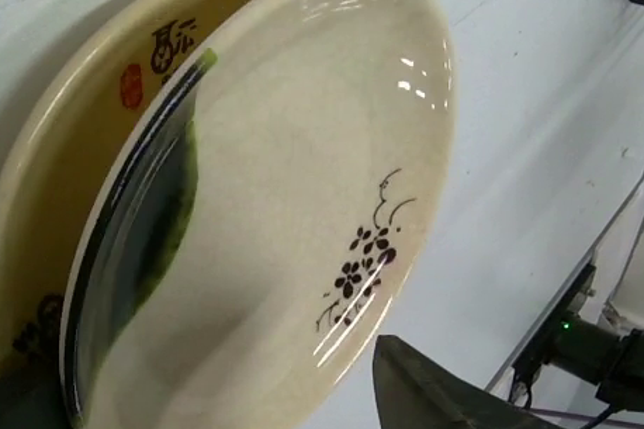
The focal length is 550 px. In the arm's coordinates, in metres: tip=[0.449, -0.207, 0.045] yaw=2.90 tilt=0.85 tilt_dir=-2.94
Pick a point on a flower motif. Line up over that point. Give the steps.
Flower motif: pixel (349, 279)
Spot straight below the gripper: (199, 320)
Offset right in the image ≈ 0.068 m
Offset up in the image ≈ -0.014 m (as if seen from straight overhead; perspective puts the point's pixel above the landing spot)
Image right, in the arm's axes = (cos(yaw), sin(yaw)) = (cos(2.90), sin(2.90)) = (-0.971, 0.239)
Image up, in the arm's axes = (-sin(yaw), cos(yaw)) = (-0.239, -0.971)
Move = offset right * image right + offset up * image up = 0.068 * (-0.971, 0.239) + (-0.014) * (-0.239, -0.971) = (-0.063, 0.030) m
Goal = tip + move = (0.449, -0.207) + (-0.063, 0.030) = (0.386, -0.177) m
Distance to move = sqrt((-0.063)^2 + 0.030^2) = 0.070 m
Already lined up (within 0.02 m)? 0.070 >= 0.02, so no
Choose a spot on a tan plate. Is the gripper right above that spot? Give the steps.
Tan plate: pixel (44, 222)
Spot straight below the gripper: (199, 320)
Offset right in the image ≈ -0.037 m
Offset up in the image ≈ 0.043 m
Image right, in the arm's axes = (cos(yaw), sin(yaw)) = (cos(2.90), sin(2.90)) = (-0.971, 0.239)
Image up, in the arm's axes = (-sin(yaw), cos(yaw)) = (-0.239, -0.971)
Move = offset right * image right + offset up * image up = -0.037 * (-0.971, 0.239) + 0.043 * (-0.239, -0.971) = (0.026, -0.051) m
Goal = tip + move = (0.449, -0.207) + (0.026, -0.051) = (0.475, -0.258) m
Distance to move = sqrt(0.026^2 + (-0.051)^2) = 0.057 m
Lined up (within 0.02 m)? 0.057 >= 0.02, so no
